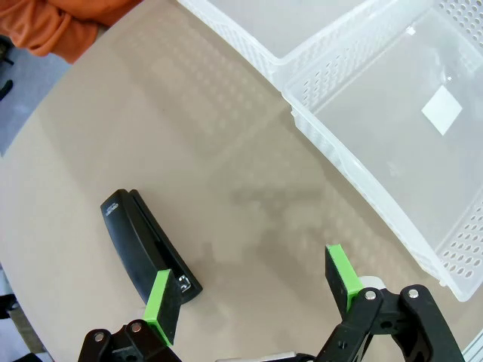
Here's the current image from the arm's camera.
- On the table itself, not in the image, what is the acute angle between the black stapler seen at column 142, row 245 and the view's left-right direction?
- approx. 54 degrees
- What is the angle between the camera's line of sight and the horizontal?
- approx. 79 degrees
